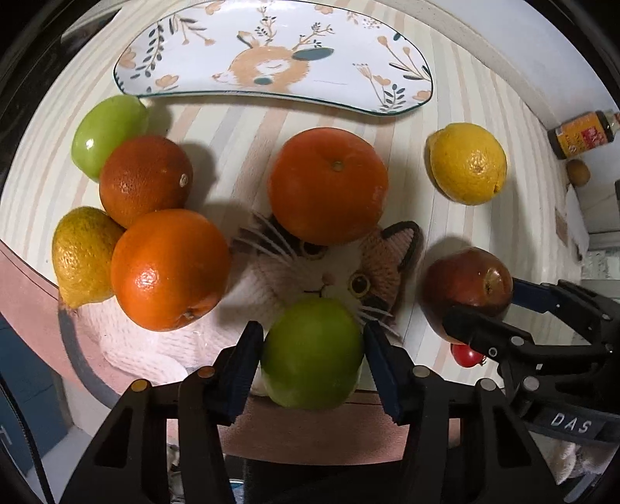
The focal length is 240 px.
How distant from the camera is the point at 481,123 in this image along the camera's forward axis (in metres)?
0.186

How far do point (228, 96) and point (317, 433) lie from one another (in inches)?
10.16

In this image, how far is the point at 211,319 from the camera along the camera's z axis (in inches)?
5.26

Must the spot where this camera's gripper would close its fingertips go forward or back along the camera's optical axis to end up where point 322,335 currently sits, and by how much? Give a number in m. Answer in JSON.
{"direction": "back", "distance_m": 0.030}

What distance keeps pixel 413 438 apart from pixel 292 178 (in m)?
0.107

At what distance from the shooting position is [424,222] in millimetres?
162

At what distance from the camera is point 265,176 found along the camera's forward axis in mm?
142

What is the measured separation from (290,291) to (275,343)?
44 millimetres

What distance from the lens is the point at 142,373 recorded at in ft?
0.399

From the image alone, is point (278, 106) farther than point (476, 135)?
Yes

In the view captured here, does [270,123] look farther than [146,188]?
Yes

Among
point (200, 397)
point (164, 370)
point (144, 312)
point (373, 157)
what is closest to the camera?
point (200, 397)

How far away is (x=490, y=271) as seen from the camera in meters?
0.109

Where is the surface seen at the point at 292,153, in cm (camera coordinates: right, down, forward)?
(-0.9, -5.0, 10.1)

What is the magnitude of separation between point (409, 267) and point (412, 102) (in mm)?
124

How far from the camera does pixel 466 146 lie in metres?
0.115

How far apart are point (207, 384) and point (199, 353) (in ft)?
0.242

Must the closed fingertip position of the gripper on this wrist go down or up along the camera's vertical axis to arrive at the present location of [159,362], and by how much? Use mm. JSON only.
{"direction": "down", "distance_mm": 31}

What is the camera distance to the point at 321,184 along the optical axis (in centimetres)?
9.9

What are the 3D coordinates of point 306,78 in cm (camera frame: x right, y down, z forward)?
(-0.4, -14.0, 14.0)

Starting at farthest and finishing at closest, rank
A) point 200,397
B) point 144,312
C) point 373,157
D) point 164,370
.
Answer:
point 164,370
point 373,157
point 144,312
point 200,397

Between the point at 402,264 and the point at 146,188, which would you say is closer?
the point at 146,188

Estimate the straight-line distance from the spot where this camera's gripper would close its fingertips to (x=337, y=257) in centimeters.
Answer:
4.6

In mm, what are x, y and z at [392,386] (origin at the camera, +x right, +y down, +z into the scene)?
(29, 44, 74)

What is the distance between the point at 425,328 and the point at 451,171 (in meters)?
0.114

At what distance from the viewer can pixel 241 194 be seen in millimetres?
139

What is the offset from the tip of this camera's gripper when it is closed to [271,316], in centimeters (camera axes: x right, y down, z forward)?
(-2.4, -0.3, 1.0)
